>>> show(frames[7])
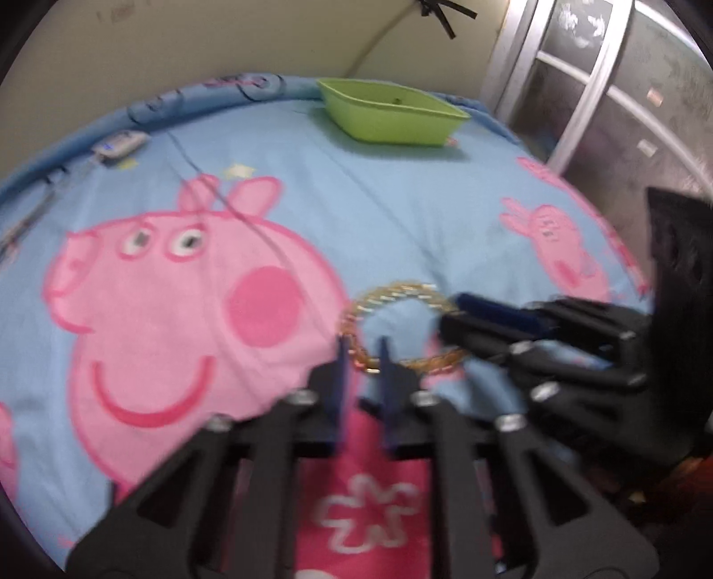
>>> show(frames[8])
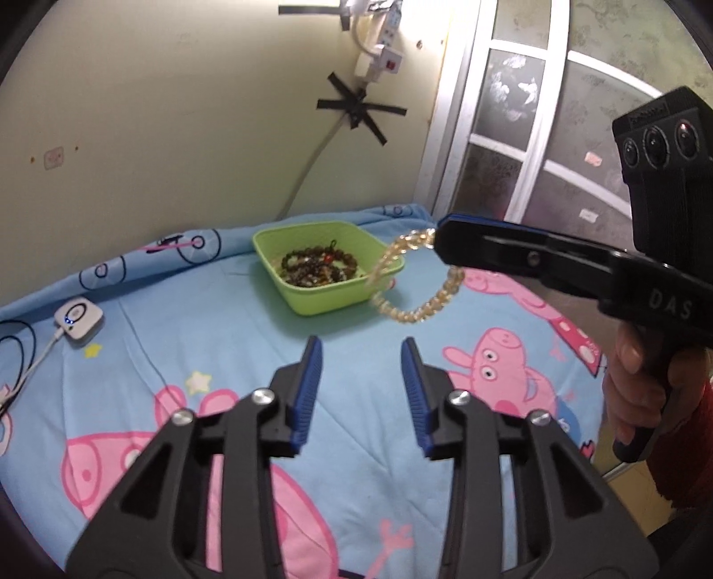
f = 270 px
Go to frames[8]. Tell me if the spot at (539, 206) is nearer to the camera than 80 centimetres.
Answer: yep
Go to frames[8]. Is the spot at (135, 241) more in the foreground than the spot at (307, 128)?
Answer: yep
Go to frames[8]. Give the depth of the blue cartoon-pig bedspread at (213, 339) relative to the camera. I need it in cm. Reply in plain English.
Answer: 26.3 centimetres.
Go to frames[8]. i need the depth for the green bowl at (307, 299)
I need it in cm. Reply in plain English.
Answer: 29.4 centimetres, roughly.
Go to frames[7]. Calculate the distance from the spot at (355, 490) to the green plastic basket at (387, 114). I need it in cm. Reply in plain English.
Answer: Close to 30.7 centimetres.
